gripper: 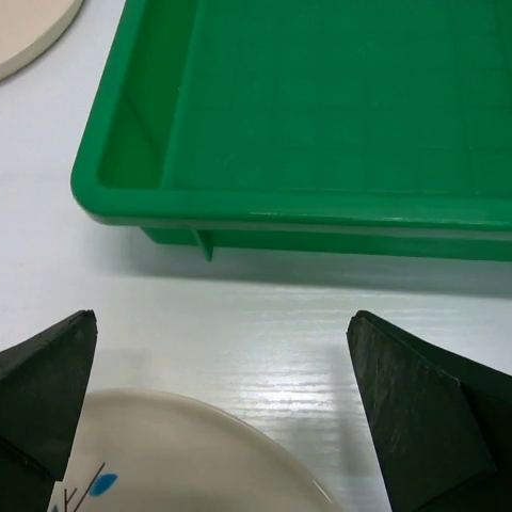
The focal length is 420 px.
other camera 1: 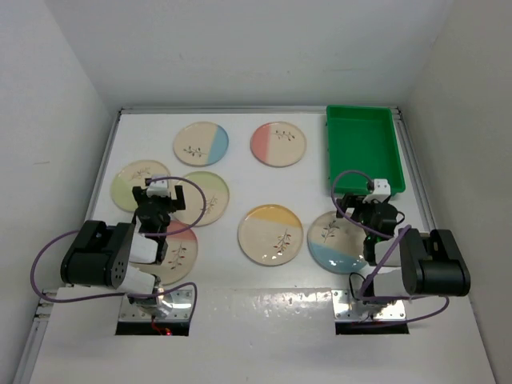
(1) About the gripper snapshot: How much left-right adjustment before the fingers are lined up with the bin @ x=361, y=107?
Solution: 7.6 cm to the right
